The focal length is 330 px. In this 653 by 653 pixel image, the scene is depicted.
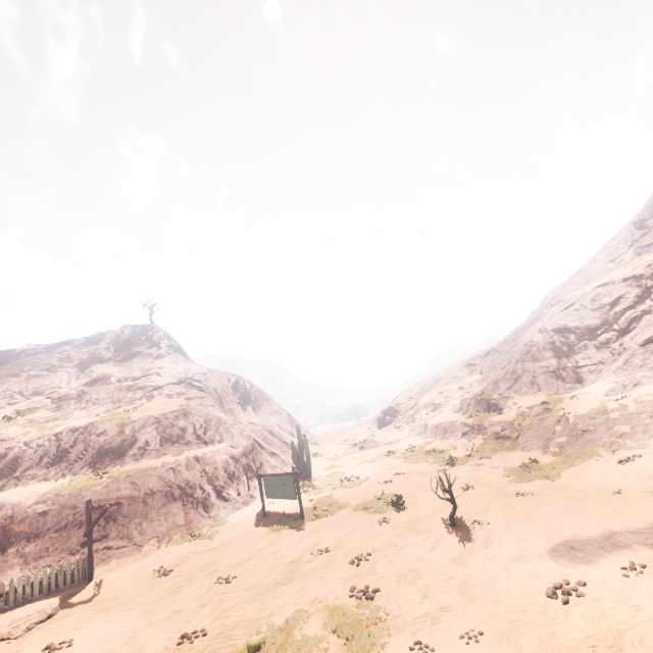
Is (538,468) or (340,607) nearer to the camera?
(340,607)

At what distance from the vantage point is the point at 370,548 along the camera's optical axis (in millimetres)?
11375

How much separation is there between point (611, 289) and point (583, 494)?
65.8ft

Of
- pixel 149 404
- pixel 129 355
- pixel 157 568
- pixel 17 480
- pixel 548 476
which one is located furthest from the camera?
pixel 129 355

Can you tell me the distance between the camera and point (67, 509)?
1595 centimetres

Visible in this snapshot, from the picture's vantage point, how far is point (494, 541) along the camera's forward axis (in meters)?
10.1

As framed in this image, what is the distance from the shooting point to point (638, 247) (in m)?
32.0

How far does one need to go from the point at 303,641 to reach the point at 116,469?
16.0 metres

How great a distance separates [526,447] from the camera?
1914cm

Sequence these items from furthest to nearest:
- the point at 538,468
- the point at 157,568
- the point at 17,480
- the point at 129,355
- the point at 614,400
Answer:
the point at 129,355, the point at 17,480, the point at 614,400, the point at 538,468, the point at 157,568

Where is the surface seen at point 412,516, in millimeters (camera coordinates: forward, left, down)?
(13414, -3542, 7818)

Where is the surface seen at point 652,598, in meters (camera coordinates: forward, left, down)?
(6.34, -6.33, 5.28)

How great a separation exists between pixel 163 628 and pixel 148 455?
44.9ft

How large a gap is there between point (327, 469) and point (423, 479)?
11.0 m

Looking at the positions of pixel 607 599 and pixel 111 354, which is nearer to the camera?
pixel 607 599

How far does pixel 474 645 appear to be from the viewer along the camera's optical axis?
20.8 ft

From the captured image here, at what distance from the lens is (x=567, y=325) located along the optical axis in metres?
26.8

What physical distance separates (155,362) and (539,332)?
41.6 m

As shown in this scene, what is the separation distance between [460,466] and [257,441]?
14614 millimetres

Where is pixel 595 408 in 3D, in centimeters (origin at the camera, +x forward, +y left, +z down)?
(1719, -1415, 432)

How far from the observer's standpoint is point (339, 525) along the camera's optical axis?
14.1 m

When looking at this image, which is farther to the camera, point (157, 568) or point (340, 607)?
point (157, 568)

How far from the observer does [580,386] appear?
2362 centimetres
